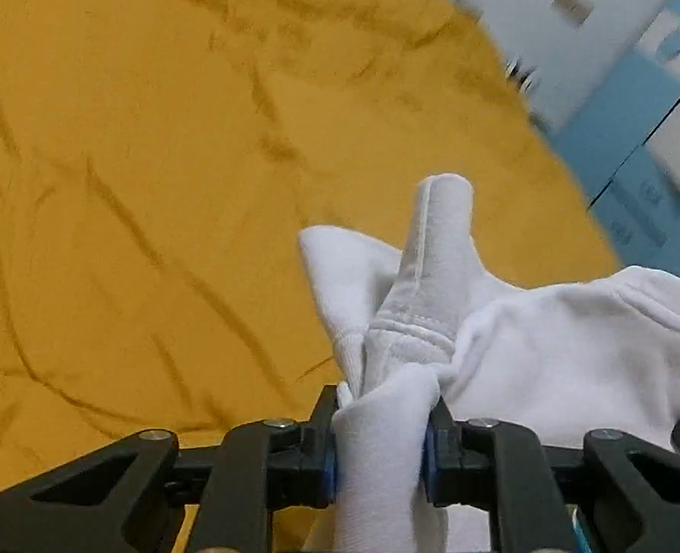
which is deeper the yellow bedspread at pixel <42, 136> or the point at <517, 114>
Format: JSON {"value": "point at <517, 114>"}
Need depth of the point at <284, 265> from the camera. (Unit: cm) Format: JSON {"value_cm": 41.2}
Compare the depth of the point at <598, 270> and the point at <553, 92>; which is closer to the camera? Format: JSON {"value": "point at <598, 270>"}
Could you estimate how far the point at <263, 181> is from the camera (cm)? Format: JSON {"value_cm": 48.7}
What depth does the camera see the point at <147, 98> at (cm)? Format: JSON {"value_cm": 49.0}
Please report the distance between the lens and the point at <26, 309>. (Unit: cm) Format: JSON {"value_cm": 26.7}
